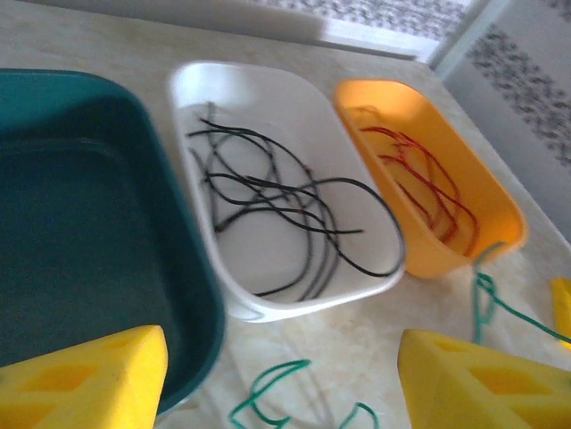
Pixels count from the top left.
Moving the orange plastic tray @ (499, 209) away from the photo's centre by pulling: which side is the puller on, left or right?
right
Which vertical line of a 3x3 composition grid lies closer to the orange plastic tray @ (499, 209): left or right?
right
